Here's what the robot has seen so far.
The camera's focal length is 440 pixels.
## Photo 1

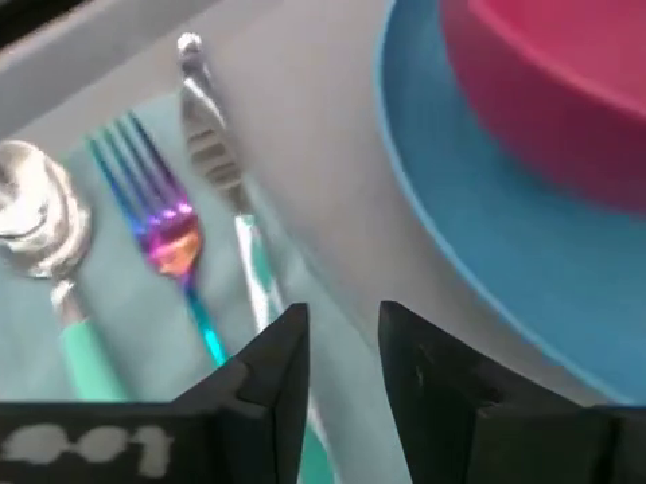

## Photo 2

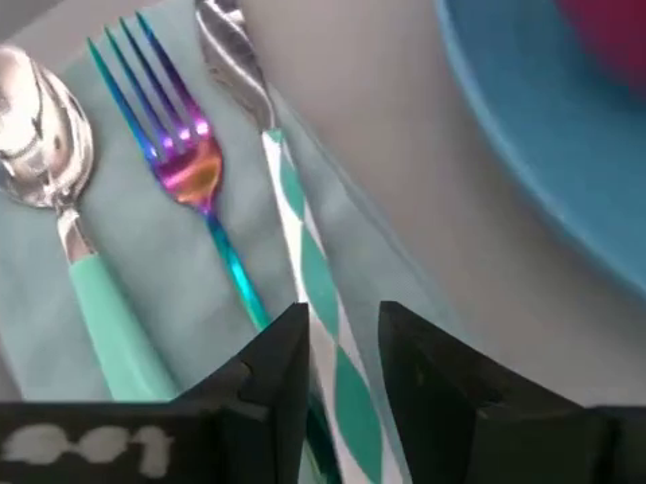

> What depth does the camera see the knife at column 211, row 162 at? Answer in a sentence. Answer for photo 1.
Seen from the camera, the knife at column 211, row 162 lies at a depth of 175 millimetres.
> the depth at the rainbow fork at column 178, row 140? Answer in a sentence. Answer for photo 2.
The rainbow fork at column 178, row 140 sits 143 millimetres from the camera.
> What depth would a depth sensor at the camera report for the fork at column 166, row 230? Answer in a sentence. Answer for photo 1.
The fork at column 166, row 230 has a depth from the camera of 161 millimetres.
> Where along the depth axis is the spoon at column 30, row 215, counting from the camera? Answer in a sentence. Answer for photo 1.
The estimated depth of the spoon at column 30, row 215 from the camera is 159 millimetres.
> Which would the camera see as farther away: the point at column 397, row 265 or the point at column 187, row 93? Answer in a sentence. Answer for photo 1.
Checking the point at column 397, row 265 against the point at column 187, row 93, the farther from the camera turns out to be the point at column 187, row 93.
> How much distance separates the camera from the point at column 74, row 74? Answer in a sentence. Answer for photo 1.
The estimated depth of the point at column 74, row 74 from the camera is 198 millimetres.
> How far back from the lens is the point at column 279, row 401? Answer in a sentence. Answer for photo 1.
The point at column 279, row 401 appears at a camera distance of 61 millimetres.
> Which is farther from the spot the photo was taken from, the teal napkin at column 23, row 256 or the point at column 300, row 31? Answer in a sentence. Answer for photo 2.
Comparing the teal napkin at column 23, row 256 with the point at column 300, row 31, the object at greater depth is the point at column 300, row 31.
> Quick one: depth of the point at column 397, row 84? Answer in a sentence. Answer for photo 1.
The camera sees the point at column 397, row 84 at a depth of 168 millimetres.
